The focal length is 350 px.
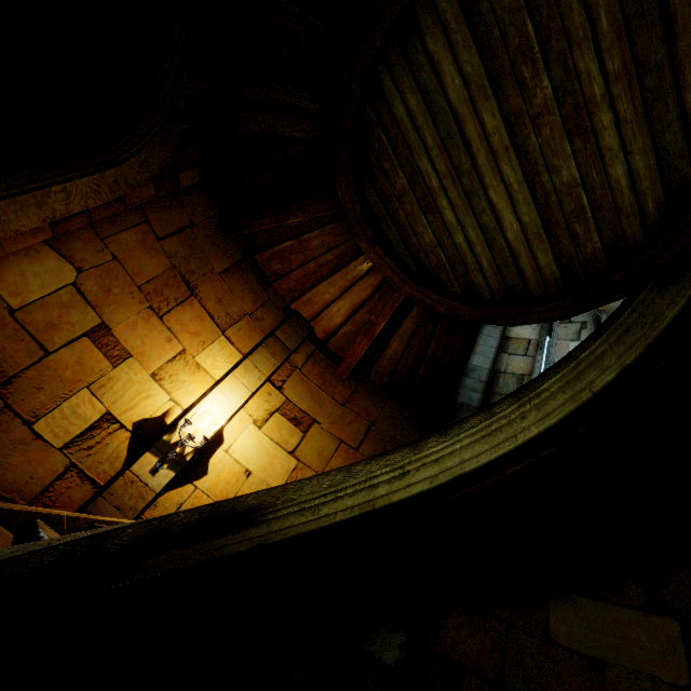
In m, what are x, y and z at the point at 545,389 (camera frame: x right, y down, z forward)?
(1.83, 0.40, 3.15)

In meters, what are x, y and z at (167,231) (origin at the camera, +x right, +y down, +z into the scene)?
(-2.60, -1.67, 5.07)

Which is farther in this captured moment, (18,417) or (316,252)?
(316,252)

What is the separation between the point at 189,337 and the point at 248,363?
987 millimetres

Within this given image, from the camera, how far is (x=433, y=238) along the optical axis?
4.27m

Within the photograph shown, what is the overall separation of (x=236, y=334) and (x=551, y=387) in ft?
15.2

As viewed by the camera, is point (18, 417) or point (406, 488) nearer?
point (406, 488)

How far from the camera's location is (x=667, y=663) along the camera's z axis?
10.5 ft

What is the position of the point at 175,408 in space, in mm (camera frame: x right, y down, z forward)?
(-2421, 899, 4918)

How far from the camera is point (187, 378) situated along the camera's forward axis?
515cm

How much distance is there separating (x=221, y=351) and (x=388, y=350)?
9.29 feet

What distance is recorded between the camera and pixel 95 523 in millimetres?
3721

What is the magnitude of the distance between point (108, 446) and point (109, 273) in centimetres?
220

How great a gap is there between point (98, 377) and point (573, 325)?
8.96 meters

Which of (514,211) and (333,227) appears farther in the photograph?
(333,227)

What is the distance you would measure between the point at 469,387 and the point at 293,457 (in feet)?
12.1

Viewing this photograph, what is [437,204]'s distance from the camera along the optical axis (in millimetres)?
4008

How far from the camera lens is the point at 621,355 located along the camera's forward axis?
122 inches

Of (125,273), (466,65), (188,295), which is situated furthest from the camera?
(188,295)

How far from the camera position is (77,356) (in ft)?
13.8

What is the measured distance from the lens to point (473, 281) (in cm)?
436

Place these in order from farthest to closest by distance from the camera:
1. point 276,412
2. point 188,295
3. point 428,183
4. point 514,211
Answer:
point 276,412 > point 188,295 > point 428,183 > point 514,211

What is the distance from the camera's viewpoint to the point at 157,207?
4895mm
